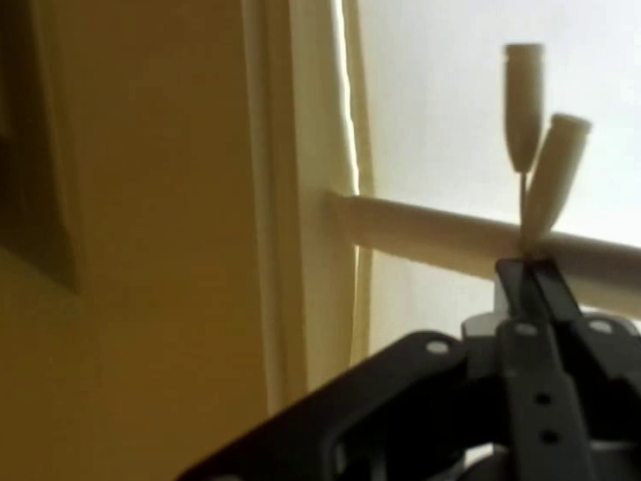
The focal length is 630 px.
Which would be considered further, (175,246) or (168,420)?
(168,420)

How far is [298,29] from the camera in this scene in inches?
8.21

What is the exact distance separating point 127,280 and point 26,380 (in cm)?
30.2

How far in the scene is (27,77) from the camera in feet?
1.38

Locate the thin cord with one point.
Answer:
(522, 195)

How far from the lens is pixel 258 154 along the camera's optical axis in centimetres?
22.6

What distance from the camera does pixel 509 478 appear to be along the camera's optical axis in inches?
3.27

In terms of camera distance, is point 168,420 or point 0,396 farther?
point 0,396

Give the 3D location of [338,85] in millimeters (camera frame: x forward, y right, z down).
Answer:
(219, 6, -54)

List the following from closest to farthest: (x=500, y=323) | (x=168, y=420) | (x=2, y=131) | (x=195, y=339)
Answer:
(x=500, y=323), (x=195, y=339), (x=168, y=420), (x=2, y=131)

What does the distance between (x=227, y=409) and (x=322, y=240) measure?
0.10 meters

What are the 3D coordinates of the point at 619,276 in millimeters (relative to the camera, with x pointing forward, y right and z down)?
(148, 74, 9)

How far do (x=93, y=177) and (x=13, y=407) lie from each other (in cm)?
38.6

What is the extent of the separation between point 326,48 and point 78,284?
0.28m

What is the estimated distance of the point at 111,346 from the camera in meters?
0.36

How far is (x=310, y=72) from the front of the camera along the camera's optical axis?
0.21 metres

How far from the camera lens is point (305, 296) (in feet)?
0.76

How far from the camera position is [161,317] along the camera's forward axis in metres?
0.31
